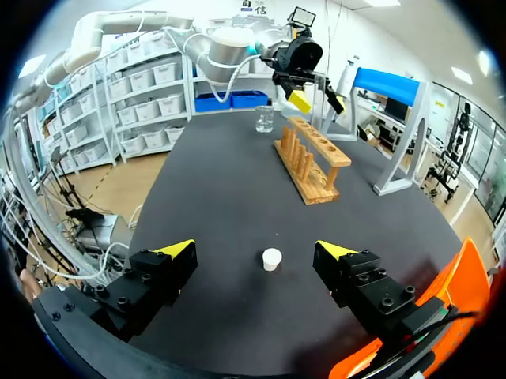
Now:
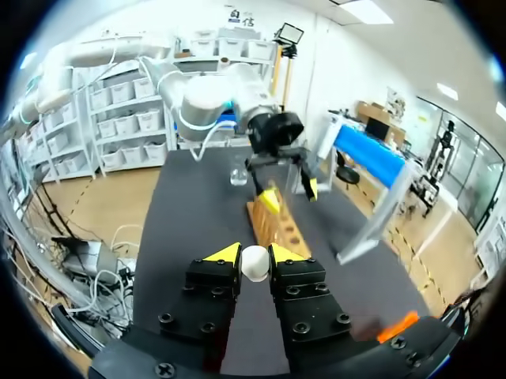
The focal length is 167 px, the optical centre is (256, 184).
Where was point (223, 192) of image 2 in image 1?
[249, 137]
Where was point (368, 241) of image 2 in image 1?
[400, 180]
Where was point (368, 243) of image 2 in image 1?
[402, 182]
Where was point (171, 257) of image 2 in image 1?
[191, 184]
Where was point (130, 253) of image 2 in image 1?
hidden
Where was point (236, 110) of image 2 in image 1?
[260, 50]
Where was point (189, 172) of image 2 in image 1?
[212, 128]
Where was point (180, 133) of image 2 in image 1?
[208, 76]
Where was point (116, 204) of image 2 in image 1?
[137, 185]
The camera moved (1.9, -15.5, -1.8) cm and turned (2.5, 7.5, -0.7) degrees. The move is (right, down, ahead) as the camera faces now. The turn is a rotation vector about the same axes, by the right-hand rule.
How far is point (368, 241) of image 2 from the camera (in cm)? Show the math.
Match in image 1: (400, 180)
Lens distortion: too large to triangulate
Depth by eye ≈ 38.2 cm
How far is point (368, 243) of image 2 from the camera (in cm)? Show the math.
Match in image 1: (402, 182)
Lens distortion: too large to triangulate
Depth by eye ≈ 37.4 cm
